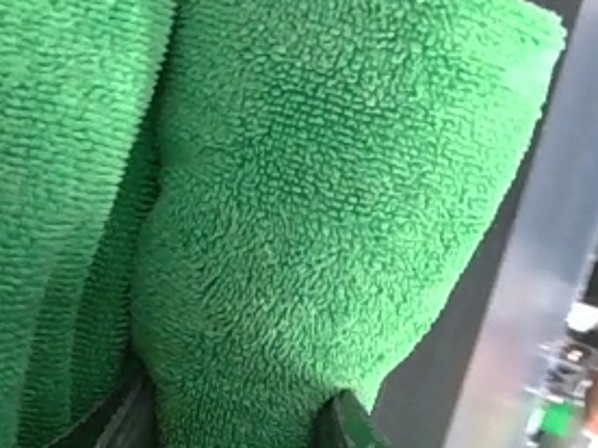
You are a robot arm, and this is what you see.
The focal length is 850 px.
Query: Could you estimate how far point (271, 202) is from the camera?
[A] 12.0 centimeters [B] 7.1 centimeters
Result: [A]
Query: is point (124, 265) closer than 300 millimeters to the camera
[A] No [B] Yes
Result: [B]
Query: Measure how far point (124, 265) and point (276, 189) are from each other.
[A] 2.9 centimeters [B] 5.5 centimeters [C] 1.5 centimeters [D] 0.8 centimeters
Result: [A]
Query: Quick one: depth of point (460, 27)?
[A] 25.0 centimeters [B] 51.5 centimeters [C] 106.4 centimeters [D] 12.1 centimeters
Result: [D]
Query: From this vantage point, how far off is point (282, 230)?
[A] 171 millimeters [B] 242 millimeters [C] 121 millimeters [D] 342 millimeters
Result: [C]
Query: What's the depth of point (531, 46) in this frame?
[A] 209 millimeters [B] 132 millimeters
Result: [B]
